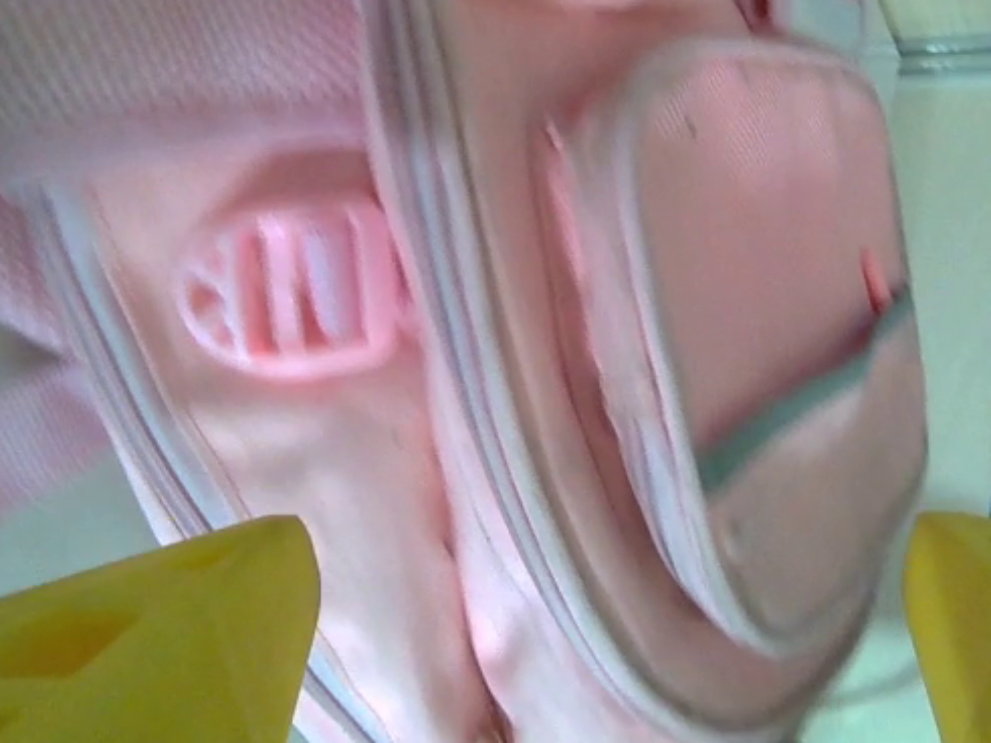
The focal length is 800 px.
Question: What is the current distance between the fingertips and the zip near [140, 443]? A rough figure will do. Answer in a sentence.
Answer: The distance separating the zip near [140, 443] from the fingertips is 10 centimeters.

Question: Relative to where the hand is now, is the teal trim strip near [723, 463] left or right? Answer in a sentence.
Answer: To reach the teal trim strip near [723, 463], the hand has to go right.

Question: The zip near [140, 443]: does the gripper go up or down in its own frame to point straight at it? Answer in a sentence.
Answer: For pointing at the zip near [140, 443], the required vertical shift in gripper coordinates is down.

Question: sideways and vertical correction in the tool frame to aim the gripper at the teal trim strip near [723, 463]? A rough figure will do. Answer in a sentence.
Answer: Aligning the claw with the teal trim strip near [723, 463] in the end effector's frame takes 3 centimeters right and 5 centimeters down.

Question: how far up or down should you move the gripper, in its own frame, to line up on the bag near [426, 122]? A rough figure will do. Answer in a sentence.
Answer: The up/down offset of the bag near [426, 122] from the tool axis, in the gripper's own frame, is 3 centimeters up.

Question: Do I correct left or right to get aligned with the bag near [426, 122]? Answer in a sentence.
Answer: To line up with the bag near [426, 122], the gripper must shift left.

